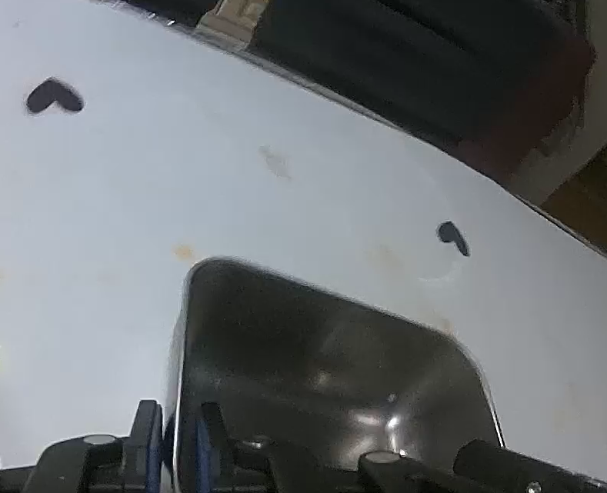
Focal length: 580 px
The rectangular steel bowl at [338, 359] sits 216 mm from the camera.
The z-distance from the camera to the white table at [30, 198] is 220 mm.
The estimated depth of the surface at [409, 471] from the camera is 96 mm.
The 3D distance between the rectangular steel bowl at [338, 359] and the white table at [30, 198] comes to 142 mm.
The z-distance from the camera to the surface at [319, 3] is 682 mm.
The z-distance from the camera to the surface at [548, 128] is 2152 mm.
